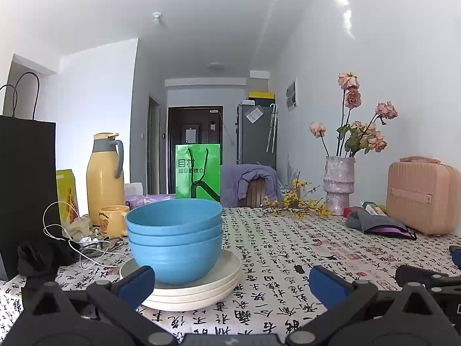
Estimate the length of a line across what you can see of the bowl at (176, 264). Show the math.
True size: about 11.5 cm
Opposite edges: (136, 262), (218, 258)
Apparent size = sqrt((218 - 136)^2 + (262 - 258)^2) = 82 px
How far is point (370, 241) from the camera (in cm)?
59.0
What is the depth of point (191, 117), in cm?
489.9
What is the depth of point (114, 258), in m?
0.474
